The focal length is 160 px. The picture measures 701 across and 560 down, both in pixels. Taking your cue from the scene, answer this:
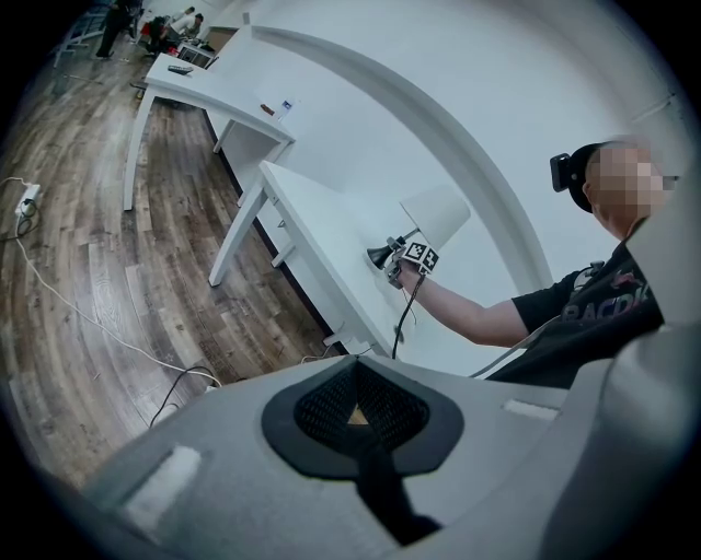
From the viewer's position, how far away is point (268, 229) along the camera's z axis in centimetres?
121.7

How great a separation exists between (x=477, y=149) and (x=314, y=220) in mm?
816

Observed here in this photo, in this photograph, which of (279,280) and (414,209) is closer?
(414,209)

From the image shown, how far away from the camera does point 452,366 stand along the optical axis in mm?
962

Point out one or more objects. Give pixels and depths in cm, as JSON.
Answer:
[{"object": "lamp", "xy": [435, 213], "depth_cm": 46.8}]

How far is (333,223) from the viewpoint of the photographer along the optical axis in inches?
23.04

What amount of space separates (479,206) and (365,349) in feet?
3.839

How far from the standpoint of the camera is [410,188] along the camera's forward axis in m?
0.813

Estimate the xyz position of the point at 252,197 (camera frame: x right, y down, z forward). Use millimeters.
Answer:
(-348, -276, 498)

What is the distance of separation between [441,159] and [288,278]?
1280 mm

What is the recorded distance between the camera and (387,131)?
76.0 cm

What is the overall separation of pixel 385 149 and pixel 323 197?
0.509 m

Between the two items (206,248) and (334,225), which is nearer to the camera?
(334,225)

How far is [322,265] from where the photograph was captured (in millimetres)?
438

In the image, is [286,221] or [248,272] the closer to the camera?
[286,221]

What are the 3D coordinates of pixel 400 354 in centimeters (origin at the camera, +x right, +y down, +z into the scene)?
(13.8, 22.7, 43.9)

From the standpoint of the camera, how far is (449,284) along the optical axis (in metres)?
0.858

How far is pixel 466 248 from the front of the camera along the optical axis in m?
0.783
